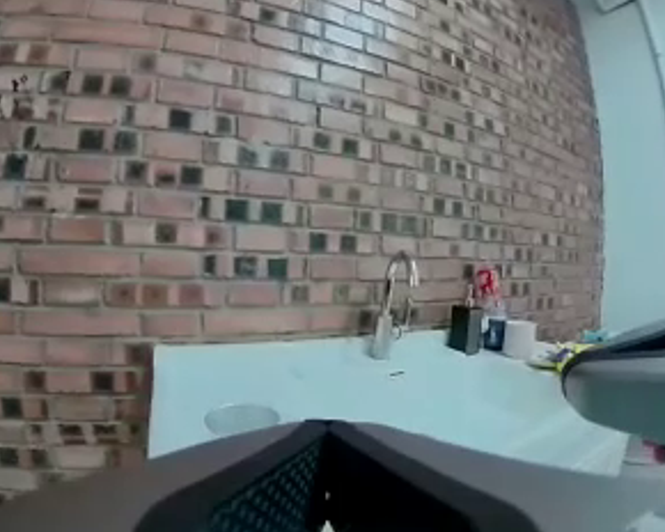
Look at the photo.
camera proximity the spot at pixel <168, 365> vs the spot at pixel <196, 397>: The spot at pixel <196, 397>
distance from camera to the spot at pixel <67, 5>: 51.7 cm
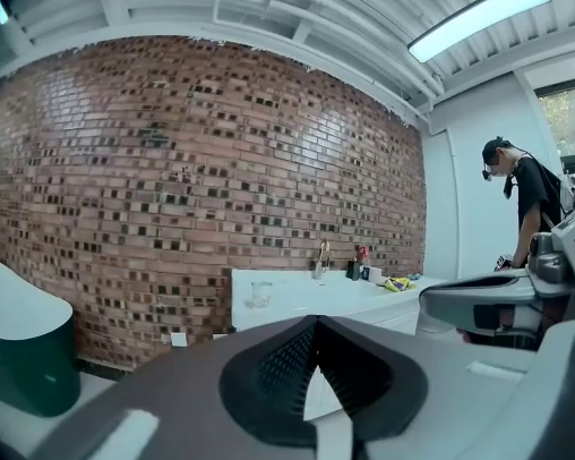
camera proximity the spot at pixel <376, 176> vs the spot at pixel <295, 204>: The spot at pixel <295, 204>
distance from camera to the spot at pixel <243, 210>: 97.2 cm
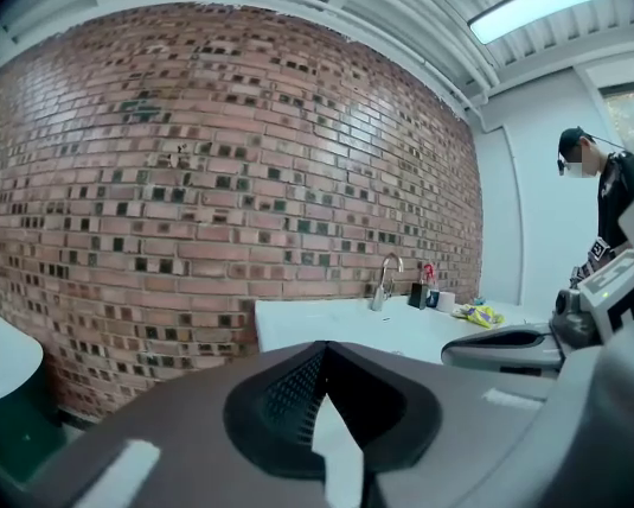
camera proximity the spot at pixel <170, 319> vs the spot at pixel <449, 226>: The spot at pixel <170, 319>
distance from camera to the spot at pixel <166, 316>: 50.3 cm
